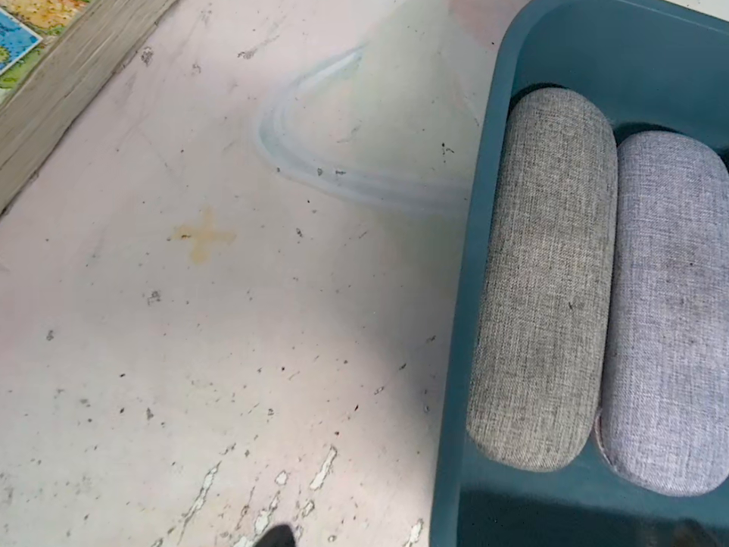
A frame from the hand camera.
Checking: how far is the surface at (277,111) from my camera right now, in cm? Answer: 25.3 cm
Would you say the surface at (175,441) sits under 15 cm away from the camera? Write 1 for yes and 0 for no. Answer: 0
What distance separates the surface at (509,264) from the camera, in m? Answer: 0.203 m
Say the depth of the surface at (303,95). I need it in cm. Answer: 25.5 cm
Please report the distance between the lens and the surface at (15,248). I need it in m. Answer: 0.240 m
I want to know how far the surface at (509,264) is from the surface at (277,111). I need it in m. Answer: 0.130 m
